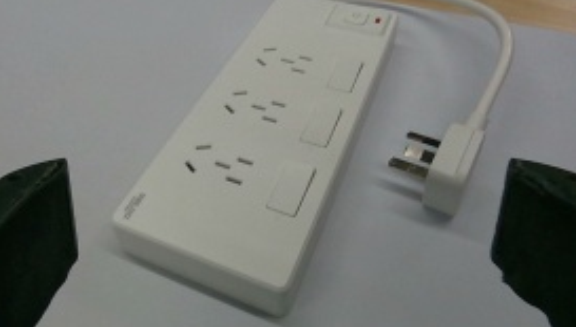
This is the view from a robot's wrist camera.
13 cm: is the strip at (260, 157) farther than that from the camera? yes
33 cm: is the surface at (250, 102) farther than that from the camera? no
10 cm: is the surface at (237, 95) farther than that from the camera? yes
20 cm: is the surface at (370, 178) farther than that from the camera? yes
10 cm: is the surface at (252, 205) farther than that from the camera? yes
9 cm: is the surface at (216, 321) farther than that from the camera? yes
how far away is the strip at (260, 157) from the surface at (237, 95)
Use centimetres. 4.7 cm
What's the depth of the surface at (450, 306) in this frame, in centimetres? 20.6 cm
